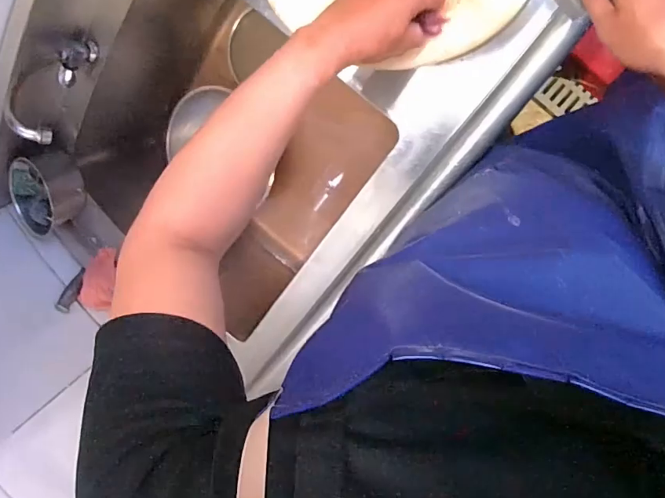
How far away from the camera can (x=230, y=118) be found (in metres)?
0.389

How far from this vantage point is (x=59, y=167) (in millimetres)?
855

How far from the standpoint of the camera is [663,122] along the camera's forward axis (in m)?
0.389

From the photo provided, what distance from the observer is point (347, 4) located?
412 millimetres

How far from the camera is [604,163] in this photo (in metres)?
0.451

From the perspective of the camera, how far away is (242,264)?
3.378 ft

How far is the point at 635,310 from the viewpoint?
27.4 centimetres

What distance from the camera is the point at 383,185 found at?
675 mm
